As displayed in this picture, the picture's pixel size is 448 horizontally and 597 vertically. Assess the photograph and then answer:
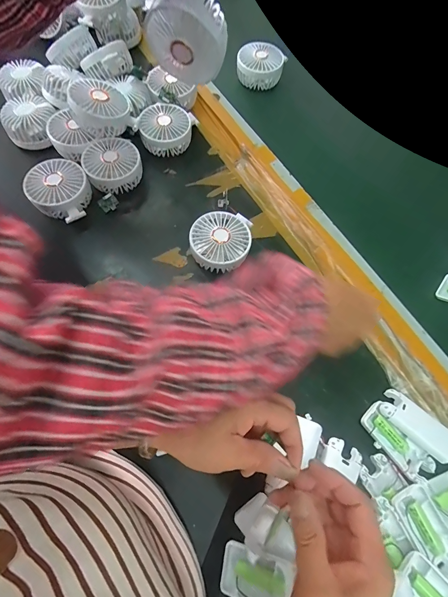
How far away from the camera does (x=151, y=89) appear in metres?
0.542

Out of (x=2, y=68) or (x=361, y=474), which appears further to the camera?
(x=2, y=68)

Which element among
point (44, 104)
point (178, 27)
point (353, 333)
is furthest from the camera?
point (44, 104)

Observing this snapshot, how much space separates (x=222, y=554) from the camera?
1.031 ft

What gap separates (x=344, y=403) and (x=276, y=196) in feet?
1.101

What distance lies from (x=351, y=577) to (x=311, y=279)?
19.5 cm

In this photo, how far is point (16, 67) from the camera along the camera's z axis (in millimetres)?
531

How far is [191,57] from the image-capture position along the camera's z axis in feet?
1.094

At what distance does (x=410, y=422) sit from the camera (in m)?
0.379

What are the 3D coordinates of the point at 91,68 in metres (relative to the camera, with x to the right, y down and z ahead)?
(-0.234, -0.406, 0.526)

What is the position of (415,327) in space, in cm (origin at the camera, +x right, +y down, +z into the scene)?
(26.8, 4.0, 41.6)

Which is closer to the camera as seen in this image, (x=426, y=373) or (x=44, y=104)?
(x=426, y=373)

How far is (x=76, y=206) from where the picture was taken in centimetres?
44.0

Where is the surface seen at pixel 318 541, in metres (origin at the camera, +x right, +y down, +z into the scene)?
(0.064, 0.165, 0.203)

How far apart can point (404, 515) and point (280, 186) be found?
1.546ft

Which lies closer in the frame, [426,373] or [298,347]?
[298,347]

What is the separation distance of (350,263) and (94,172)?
423mm

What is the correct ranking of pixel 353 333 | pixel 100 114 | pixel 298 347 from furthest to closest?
pixel 100 114, pixel 353 333, pixel 298 347

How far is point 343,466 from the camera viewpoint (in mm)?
333

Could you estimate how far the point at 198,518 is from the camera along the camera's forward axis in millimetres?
331

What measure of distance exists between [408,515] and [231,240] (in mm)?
383

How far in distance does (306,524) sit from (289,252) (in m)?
0.360

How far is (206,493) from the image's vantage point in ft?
1.117
